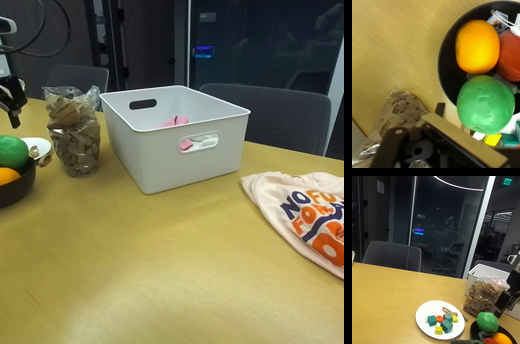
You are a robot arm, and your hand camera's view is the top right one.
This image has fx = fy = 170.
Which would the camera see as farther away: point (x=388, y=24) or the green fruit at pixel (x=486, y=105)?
point (x=388, y=24)
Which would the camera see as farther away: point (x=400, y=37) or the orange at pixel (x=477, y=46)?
point (x=400, y=37)
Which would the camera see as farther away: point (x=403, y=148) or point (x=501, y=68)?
point (x=501, y=68)
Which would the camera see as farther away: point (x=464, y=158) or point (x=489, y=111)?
point (x=489, y=111)
